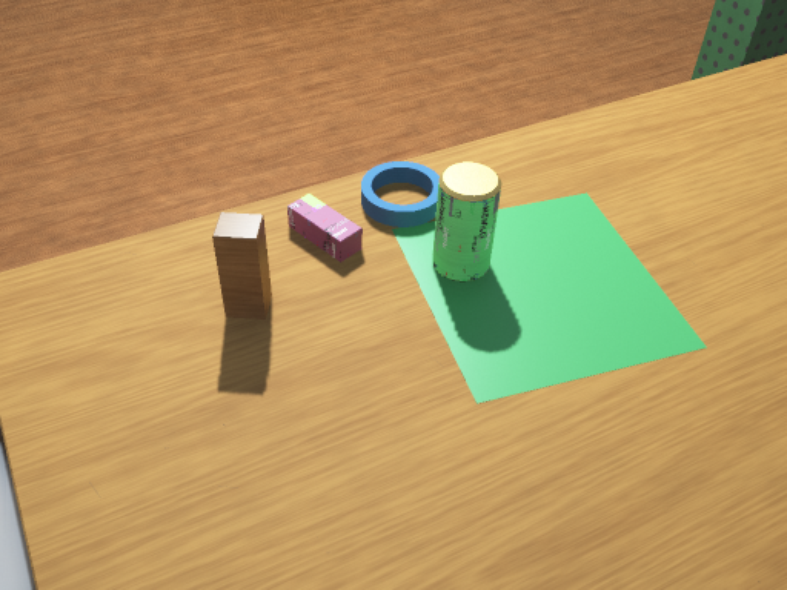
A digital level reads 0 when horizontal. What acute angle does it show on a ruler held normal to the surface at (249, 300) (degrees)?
0 deg
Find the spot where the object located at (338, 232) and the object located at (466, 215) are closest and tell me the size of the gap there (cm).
8.3 centimeters
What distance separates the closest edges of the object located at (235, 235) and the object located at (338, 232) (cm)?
9.0 centimeters
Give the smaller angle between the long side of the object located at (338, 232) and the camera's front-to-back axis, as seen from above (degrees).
48 deg
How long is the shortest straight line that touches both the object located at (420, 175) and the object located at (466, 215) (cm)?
4.9 centimeters
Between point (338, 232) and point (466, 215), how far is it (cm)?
15.8 centimeters
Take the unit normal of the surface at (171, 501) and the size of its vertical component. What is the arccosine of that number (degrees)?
0 deg
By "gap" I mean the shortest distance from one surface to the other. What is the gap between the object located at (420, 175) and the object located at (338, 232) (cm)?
4.7 centimeters
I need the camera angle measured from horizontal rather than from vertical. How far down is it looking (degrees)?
45 deg
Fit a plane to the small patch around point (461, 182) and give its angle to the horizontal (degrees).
0 deg
